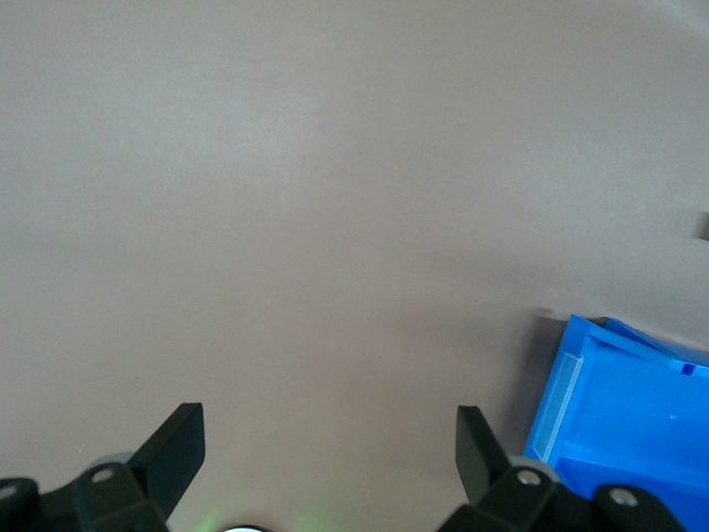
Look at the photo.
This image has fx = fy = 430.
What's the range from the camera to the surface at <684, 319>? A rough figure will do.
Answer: It's roughly 0.58 metres from the lens.
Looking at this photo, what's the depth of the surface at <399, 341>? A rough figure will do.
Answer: 0.61 metres, roughly.
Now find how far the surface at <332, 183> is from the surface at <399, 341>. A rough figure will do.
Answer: Best guess: 0.24 metres.
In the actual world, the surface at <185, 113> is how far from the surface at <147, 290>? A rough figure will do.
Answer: Roughly 0.25 metres in a straight line.
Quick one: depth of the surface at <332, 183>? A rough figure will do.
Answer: Roughly 0.57 metres.
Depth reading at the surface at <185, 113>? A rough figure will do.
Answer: 0.56 metres.
